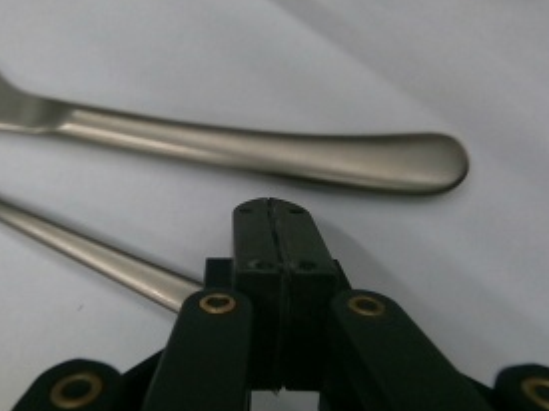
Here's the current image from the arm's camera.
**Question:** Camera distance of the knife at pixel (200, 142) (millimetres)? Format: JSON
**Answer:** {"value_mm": 116}

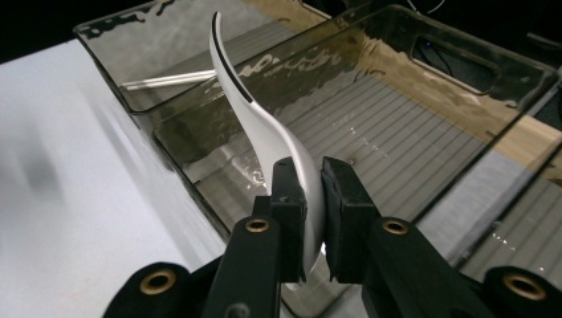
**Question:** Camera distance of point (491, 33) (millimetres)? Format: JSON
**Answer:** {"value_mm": 1240}

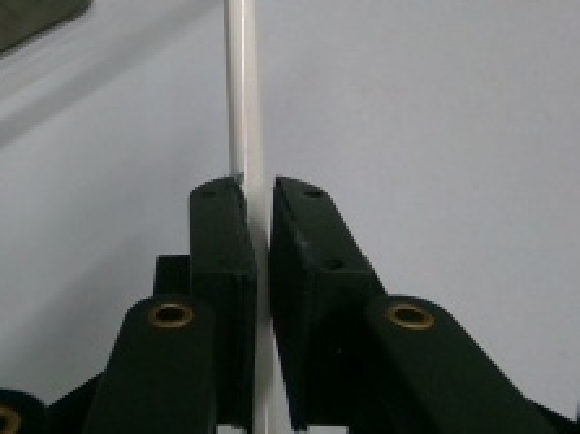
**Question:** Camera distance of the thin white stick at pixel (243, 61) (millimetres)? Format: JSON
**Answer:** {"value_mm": 119}

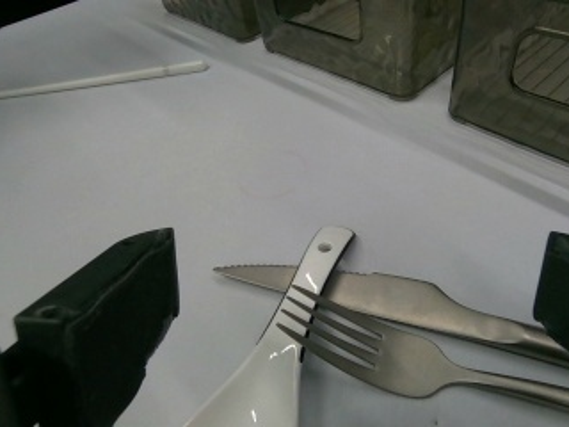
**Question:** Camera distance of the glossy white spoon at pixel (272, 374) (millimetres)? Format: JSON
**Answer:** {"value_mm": 136}

